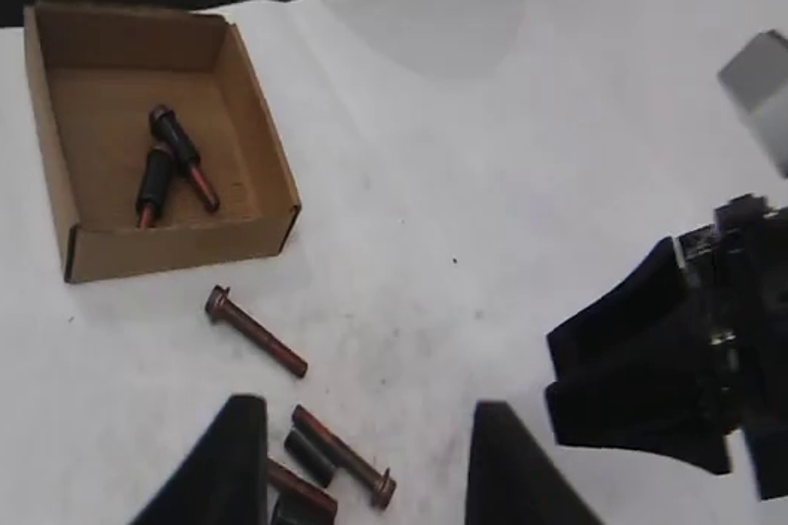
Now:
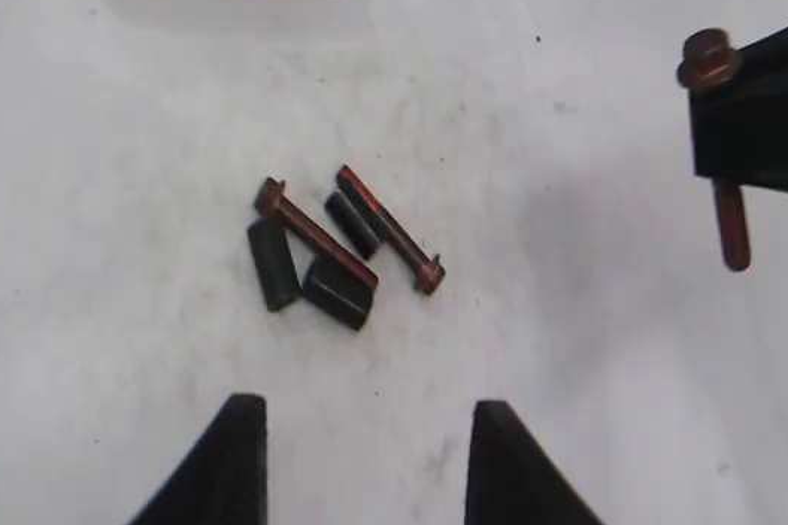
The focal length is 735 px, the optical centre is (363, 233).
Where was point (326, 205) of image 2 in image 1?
[285, 444]
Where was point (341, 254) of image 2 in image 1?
[302, 487]
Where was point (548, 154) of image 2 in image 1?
[475, 361]
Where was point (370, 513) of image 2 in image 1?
out of view
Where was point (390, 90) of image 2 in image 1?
[330, 326]
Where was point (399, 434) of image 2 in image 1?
out of view
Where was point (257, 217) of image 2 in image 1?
hidden
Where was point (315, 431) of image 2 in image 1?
out of view
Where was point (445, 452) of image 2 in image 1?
out of view
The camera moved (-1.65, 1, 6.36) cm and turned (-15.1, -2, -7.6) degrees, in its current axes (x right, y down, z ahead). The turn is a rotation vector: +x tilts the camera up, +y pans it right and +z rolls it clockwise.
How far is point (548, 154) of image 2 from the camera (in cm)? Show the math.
Match in image 1: (475, 361)
Lens distortion: small
Corrected for the turn = (475, 361) rotated by (15.1, 2, 7.6) degrees = (495, 182)
Shift in x = 495 − 548 = -53 px
Pixels from centre = 495 − 363 = 132 px
Depth = (focal length × move right − pixels from centre × move ahead) / shift = (735 × (-1.65) − 132 × 6.36) / (-53) = (-1212.75 − 839.52) / (-53) = -2052.27 / (-53) = 38.7 cm
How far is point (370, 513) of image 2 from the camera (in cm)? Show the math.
Match in image 1: out of view, so can't triangulate
Depth ≈ 28.8 cm
